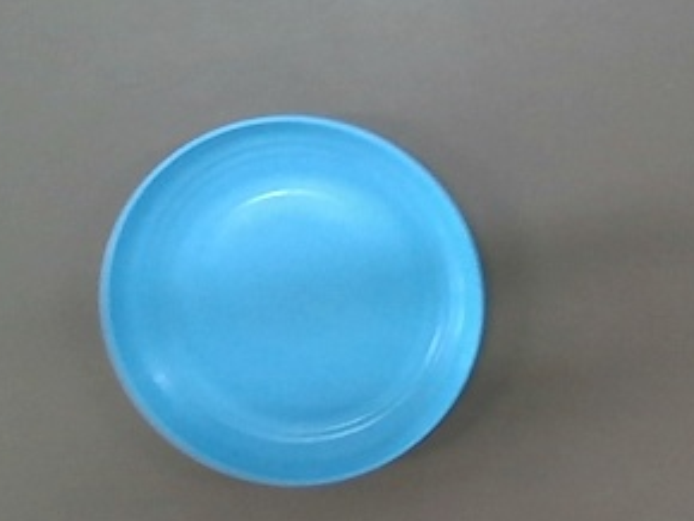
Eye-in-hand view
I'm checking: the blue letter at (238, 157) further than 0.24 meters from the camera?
Not in the image
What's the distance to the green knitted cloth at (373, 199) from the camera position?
Not visible
Based on this photo, what's the distance between point (448, 390) and point (120, 182)?
0.205 meters
Where in the image do you see the blue plate, and how far from the camera (in metres)?
(295, 304), 0.504 meters
What is the Euclidean distance between point (252, 486) and point (329, 278)?
0.130 meters
